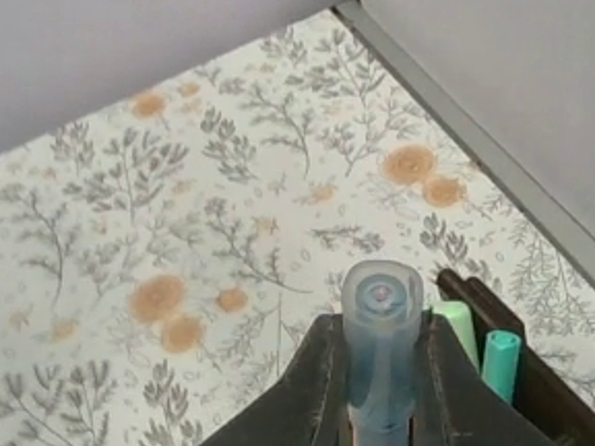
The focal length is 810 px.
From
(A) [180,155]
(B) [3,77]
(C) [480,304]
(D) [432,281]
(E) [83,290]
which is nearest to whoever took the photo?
(C) [480,304]

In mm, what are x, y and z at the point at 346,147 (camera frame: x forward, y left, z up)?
(625, -38, 58)

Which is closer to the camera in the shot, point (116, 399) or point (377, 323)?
point (377, 323)

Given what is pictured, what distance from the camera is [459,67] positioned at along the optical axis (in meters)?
0.621

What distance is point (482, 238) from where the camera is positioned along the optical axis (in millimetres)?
529

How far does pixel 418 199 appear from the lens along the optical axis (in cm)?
56.8

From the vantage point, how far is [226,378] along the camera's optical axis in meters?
0.508

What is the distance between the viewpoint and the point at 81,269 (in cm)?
60.9

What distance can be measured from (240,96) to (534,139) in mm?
267

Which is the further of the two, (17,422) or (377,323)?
(17,422)

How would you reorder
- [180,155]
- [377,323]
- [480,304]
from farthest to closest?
[180,155] > [480,304] > [377,323]

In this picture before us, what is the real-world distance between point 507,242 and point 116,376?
266mm

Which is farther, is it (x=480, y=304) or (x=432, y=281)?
(x=432, y=281)

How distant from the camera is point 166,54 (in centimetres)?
78.7

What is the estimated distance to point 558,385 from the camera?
11.27 inches

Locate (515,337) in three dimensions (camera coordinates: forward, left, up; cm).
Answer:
(29.3, -8.1, -4.2)

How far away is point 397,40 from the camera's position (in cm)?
72.0

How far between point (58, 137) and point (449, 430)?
2.256ft

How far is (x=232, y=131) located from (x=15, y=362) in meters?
0.242

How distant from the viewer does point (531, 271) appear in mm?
500

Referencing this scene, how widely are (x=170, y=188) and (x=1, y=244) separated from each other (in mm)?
136

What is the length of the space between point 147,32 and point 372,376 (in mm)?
680

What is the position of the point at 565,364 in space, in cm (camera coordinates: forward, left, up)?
(45.0, -15.3, -8.1)
